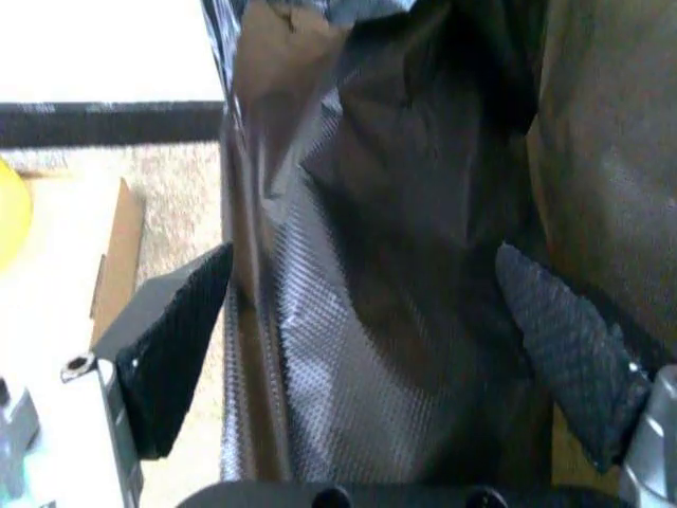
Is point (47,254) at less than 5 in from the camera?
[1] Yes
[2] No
2

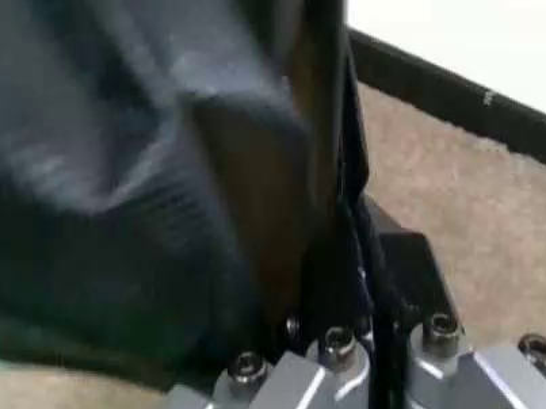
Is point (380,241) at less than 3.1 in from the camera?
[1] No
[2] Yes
1

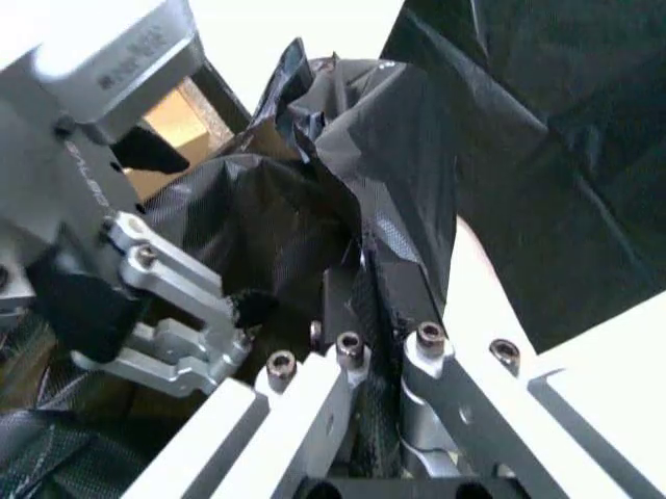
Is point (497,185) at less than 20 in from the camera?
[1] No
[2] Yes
2

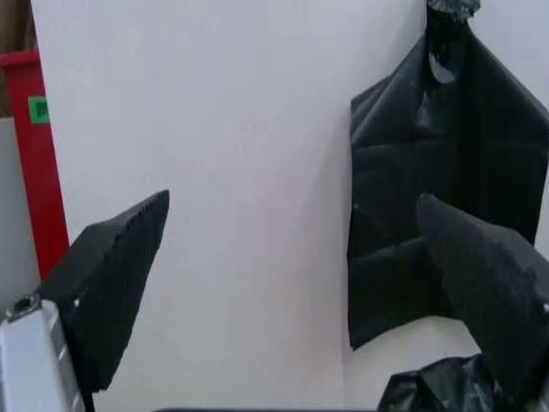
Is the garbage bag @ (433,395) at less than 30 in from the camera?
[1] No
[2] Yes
2

